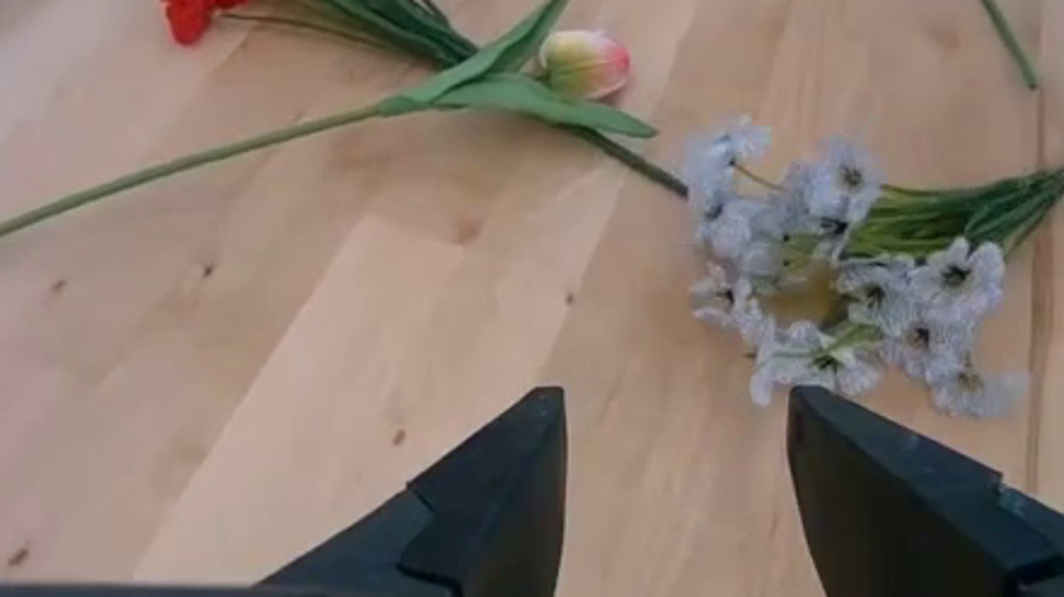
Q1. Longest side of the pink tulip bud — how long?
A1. 1.7 inches

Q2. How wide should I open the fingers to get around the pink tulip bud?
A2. 1.2 inches

